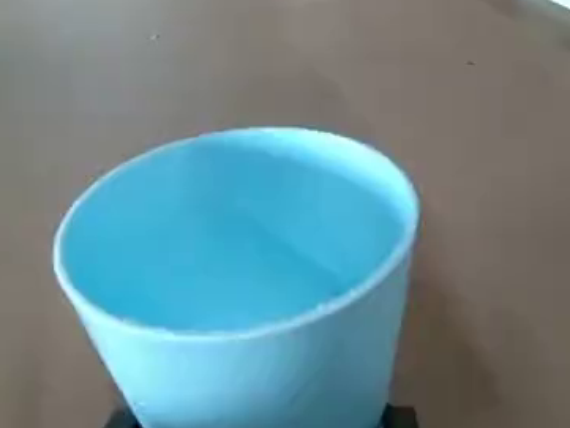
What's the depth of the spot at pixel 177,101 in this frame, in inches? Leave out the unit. 15
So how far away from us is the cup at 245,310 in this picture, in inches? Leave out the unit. 7
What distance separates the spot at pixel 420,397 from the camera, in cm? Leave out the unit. 19
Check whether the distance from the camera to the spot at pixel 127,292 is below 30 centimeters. yes
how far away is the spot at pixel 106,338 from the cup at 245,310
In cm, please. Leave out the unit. 7
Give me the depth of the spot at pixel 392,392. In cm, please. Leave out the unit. 19
